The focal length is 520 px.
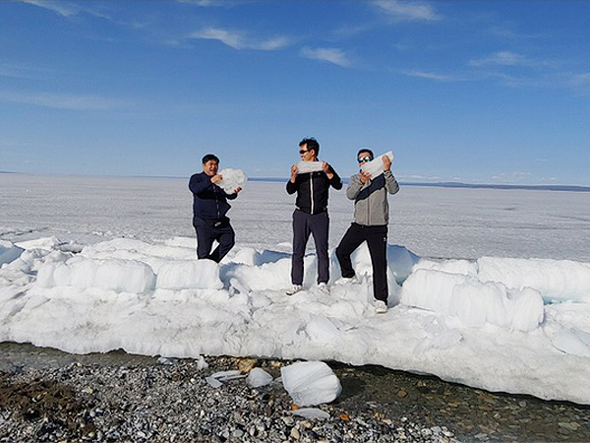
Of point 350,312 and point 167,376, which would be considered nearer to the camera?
point 167,376

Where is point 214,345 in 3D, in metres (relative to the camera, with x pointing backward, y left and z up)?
(-4.59, 0.70, -1.09)

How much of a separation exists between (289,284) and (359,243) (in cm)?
107

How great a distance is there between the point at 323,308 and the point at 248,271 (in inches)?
57.0

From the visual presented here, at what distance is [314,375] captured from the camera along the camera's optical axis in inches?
151

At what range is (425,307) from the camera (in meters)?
5.21

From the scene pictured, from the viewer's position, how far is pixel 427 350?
4391mm

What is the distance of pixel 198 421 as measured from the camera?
3277mm

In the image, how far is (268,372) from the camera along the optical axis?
4.17 m

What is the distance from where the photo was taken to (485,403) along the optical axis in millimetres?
3725

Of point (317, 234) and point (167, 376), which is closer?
point (167, 376)

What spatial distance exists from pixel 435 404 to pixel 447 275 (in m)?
1.78

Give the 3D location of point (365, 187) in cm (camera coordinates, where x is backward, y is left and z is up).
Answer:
(-527, -72, 35)

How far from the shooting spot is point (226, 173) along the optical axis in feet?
18.9

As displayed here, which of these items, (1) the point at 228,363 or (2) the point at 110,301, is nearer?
(1) the point at 228,363

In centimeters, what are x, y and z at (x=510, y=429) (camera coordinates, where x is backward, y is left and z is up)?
(-334, -142, -136)

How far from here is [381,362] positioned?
14.3ft

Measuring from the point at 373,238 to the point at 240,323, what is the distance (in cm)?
156

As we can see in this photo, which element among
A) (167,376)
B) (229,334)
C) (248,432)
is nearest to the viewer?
(248,432)

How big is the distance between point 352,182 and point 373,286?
113 centimetres

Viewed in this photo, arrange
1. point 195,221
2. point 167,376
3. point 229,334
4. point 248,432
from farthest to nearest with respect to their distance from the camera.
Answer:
1. point 195,221
2. point 229,334
3. point 167,376
4. point 248,432

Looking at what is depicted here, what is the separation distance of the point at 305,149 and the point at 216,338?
6.88ft

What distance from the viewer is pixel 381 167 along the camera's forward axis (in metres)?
5.04
